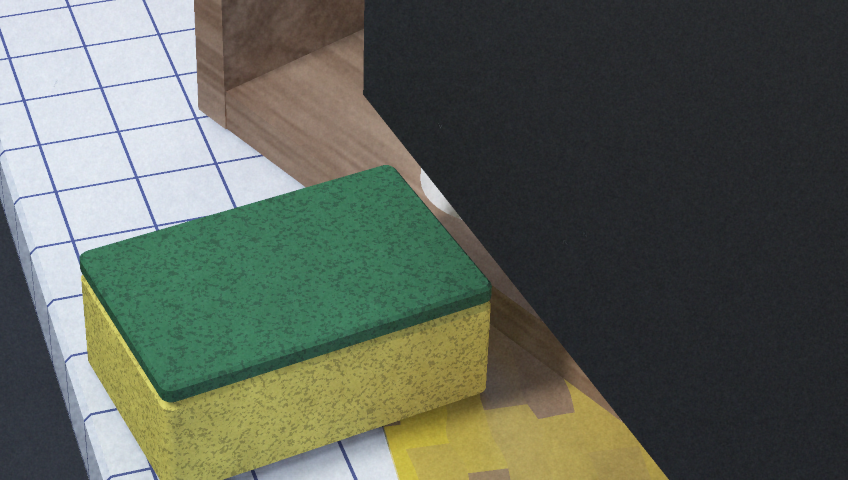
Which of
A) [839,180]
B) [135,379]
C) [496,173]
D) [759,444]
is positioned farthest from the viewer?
[135,379]

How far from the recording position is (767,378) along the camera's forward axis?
0.40 m

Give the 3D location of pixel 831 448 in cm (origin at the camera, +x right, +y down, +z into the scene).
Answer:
(6.8, 3.5, 38.5)

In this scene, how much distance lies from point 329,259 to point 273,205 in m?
0.03

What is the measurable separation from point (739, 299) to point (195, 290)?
260 mm

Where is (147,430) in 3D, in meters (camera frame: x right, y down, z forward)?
(-0.075, 0.052, 0.627)

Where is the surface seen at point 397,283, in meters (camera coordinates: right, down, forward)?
(-0.007, 0.012, 0.637)

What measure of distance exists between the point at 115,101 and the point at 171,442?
0.636 feet

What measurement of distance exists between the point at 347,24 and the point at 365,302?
172mm

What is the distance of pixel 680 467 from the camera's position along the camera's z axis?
0.44 meters

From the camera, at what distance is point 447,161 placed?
506 millimetres

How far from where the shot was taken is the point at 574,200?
1.481 ft

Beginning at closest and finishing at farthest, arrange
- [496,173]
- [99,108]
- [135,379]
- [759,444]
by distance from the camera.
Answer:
[759,444] < [496,173] < [135,379] < [99,108]

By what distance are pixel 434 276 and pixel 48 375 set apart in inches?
49.86

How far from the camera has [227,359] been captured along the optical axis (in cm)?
61.1

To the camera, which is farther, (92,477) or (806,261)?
(92,477)

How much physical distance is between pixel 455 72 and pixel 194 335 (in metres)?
0.16

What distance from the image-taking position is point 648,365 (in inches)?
17.33

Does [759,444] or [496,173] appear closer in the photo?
[759,444]

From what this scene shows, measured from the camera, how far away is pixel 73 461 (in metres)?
1.79

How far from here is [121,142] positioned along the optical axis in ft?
2.48

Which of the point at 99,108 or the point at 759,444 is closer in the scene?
the point at 759,444

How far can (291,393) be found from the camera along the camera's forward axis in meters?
0.62
